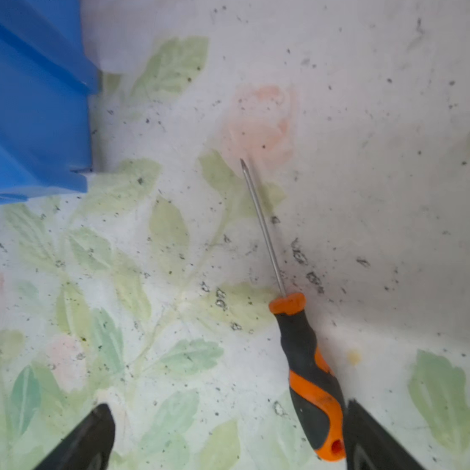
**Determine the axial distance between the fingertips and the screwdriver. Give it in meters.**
0.034 m

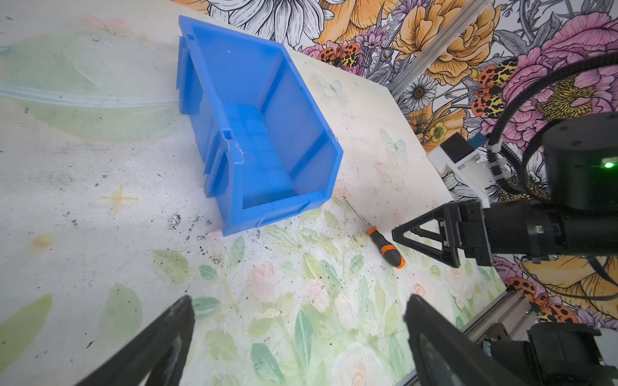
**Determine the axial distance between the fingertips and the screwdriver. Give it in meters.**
0.225 m

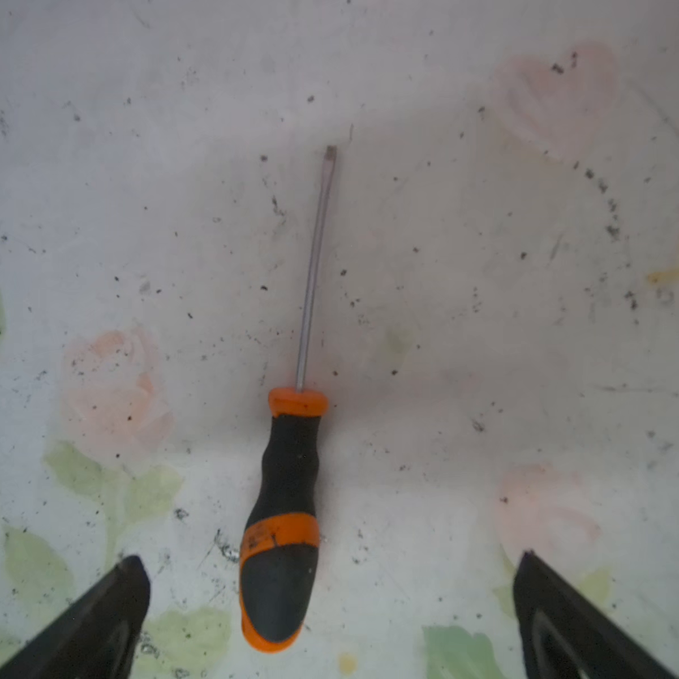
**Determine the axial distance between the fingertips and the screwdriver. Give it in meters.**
0.017 m

